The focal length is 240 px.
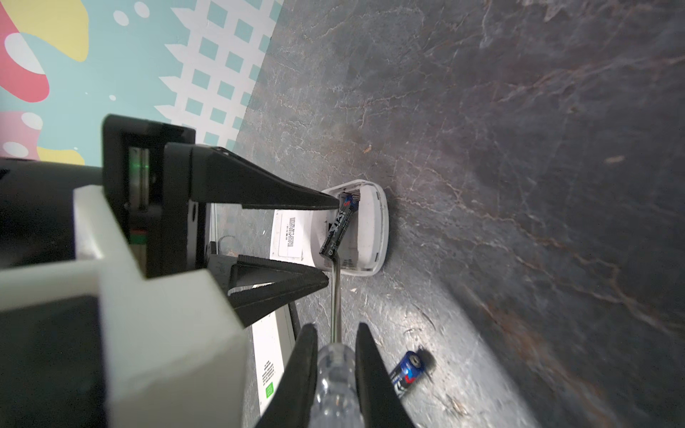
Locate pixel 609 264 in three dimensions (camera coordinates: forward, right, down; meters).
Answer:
(0.075, 0.085, 0.018)

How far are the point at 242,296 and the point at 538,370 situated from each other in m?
0.126

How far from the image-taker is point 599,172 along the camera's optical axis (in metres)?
0.080

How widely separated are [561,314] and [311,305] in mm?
159

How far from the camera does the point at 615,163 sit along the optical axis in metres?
0.077

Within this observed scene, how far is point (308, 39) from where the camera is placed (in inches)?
11.70

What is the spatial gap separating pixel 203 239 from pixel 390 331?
0.395ft

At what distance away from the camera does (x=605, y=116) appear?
0.266 ft

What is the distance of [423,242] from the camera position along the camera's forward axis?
0.127 meters

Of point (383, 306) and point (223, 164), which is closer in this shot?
point (223, 164)

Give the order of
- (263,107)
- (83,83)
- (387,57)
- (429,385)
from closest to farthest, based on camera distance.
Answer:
(429,385) < (387,57) < (263,107) < (83,83)

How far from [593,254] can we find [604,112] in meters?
0.045

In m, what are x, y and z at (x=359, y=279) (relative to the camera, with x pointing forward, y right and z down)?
(0.159, 0.015, 0.046)

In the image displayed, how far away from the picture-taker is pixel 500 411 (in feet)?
0.296

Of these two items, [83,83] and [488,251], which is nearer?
[488,251]

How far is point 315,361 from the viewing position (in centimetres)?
7.4

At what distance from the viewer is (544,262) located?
87 mm

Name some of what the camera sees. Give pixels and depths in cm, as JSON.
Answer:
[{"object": "screwdriver", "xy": [334, 389], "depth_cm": 6.7}]
